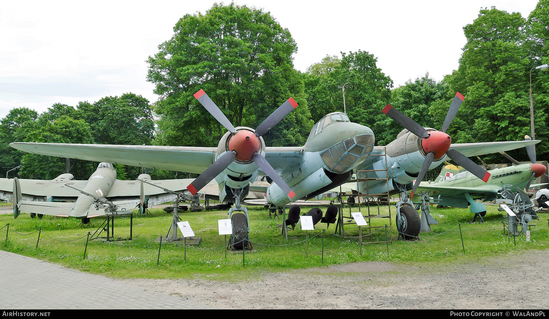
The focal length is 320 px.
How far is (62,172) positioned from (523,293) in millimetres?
49595

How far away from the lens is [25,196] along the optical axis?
71.4 ft

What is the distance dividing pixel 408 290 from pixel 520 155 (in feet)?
103

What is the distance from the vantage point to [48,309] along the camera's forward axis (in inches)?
220

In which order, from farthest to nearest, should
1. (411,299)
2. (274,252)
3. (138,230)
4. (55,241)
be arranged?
(138,230), (55,241), (274,252), (411,299)

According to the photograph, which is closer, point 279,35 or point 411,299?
point 411,299

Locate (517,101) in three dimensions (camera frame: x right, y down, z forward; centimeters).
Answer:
(2109, -501, 2792)

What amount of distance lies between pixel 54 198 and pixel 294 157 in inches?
732

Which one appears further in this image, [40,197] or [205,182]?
[40,197]

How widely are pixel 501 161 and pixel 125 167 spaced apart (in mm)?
47681

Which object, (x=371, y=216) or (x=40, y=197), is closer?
(x=371, y=216)

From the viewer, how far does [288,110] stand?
9.88 meters

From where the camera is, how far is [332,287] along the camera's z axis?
7.03 m

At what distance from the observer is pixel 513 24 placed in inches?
1201

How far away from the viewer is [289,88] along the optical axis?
107 feet

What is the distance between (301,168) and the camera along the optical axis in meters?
11.9

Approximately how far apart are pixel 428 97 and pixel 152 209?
33.4 m

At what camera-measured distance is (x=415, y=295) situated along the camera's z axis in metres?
6.32

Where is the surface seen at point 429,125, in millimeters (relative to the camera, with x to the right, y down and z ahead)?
(18412, -3978, 38188)

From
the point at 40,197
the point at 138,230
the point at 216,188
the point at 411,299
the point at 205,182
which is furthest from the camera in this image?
the point at 216,188

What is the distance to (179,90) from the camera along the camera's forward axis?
31.1 meters

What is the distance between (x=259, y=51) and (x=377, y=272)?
26.1 m

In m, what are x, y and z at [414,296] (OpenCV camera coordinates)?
(2.73, 2.67, 6.25)
